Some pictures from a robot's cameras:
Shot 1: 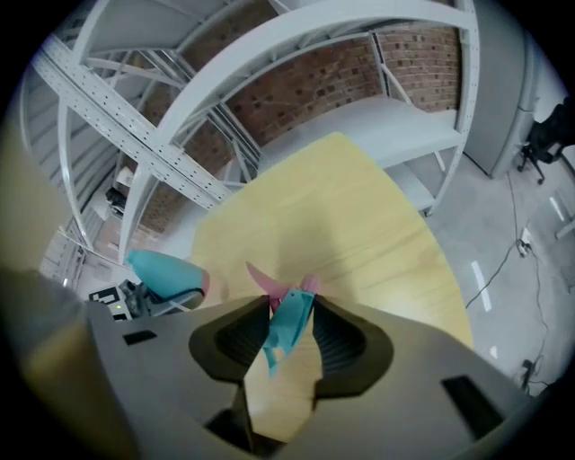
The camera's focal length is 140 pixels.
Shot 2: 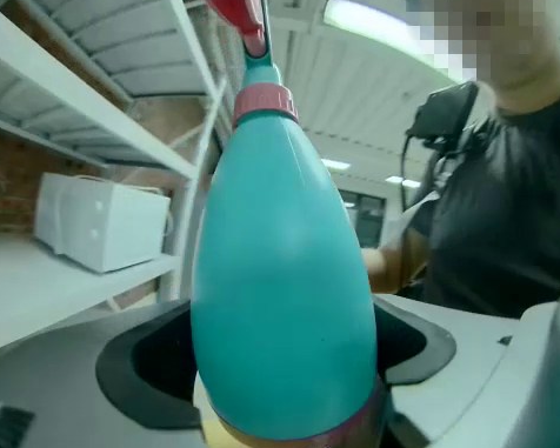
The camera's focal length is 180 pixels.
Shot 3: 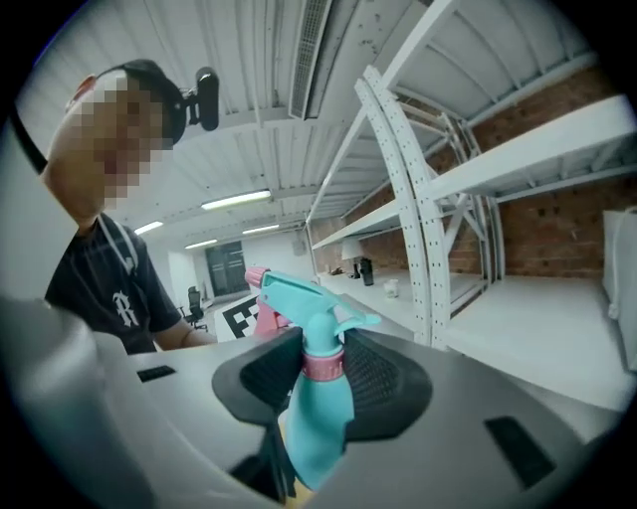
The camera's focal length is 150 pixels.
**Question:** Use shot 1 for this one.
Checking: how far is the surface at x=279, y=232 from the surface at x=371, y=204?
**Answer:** 16.7 cm.

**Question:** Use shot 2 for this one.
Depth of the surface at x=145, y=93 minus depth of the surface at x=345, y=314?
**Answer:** 67.4 cm.

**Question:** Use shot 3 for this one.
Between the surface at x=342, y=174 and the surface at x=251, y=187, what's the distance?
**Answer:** 258.0 cm.

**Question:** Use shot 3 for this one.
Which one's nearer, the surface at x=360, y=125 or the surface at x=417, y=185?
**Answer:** The surface at x=417, y=185.

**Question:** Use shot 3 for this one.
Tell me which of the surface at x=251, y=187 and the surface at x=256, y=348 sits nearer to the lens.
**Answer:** The surface at x=256, y=348.

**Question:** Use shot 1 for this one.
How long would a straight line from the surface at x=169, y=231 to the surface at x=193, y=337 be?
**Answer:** 181.7 cm.

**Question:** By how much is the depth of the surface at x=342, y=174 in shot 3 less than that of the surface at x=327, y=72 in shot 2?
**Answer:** 48.0 cm.

